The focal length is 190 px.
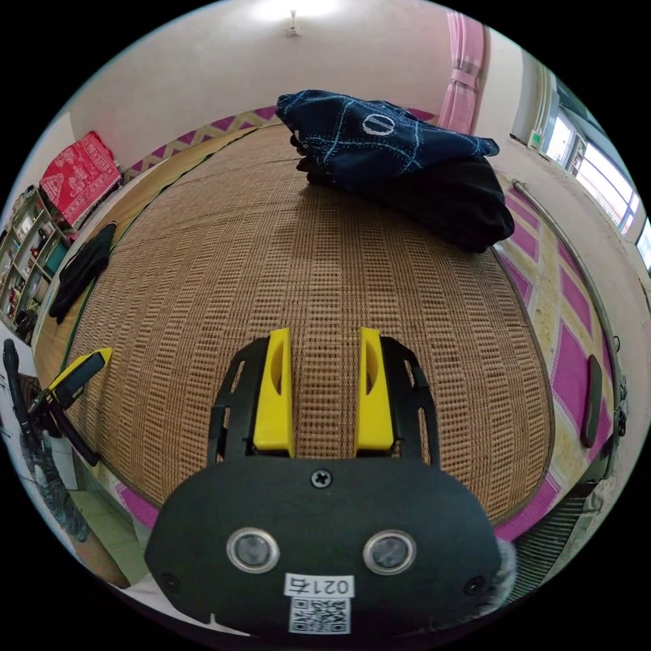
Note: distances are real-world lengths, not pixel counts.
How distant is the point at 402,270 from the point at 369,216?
0.434 feet

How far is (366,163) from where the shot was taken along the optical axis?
200 mm

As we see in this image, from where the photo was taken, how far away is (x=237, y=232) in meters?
0.296

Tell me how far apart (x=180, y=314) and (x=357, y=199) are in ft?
1.225

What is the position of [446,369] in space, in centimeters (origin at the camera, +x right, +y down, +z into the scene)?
(13.7, 4.5, 19.1)

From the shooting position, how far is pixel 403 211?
11.12 inches

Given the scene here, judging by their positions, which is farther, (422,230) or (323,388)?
(422,230)

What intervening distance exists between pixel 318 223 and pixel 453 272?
0.759 ft

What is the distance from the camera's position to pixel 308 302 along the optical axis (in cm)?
23.0

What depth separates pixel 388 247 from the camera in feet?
0.877

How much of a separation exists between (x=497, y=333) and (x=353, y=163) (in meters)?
0.309

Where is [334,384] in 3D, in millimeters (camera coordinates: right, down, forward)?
(8, 55, 191)

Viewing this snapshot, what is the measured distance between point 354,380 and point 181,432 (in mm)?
213

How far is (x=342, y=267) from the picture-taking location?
25.2 centimetres

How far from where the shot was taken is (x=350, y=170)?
207 mm

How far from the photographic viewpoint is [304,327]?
0.714 feet

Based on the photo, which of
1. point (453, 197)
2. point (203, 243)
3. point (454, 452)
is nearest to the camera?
point (454, 452)

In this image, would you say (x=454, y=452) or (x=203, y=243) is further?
(x=203, y=243)

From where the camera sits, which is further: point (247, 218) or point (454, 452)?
point (247, 218)

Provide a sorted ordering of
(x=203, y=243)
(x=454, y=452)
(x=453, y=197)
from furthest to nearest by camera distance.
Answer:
(x=203, y=243) → (x=453, y=197) → (x=454, y=452)

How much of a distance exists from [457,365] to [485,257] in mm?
233

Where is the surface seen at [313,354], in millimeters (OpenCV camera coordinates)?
(-14, 25, 204)

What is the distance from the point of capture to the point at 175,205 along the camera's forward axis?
0.378 metres
